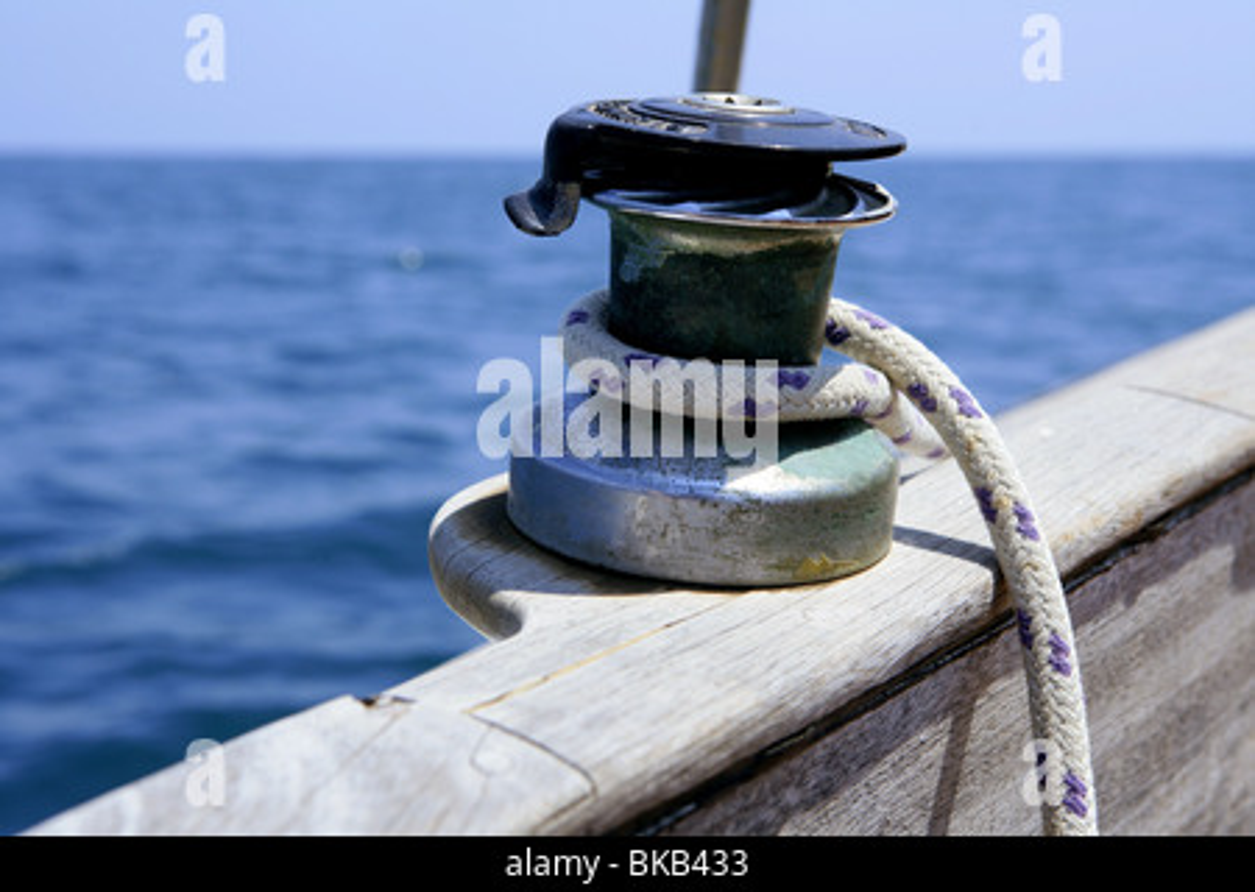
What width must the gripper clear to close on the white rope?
Around 0.016m across.

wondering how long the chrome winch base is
Around 0.124m long.

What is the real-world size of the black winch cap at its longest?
0.126m or so.

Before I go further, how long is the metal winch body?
Maybe 0.156m.

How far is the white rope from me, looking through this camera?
I'd estimate 0.731m.

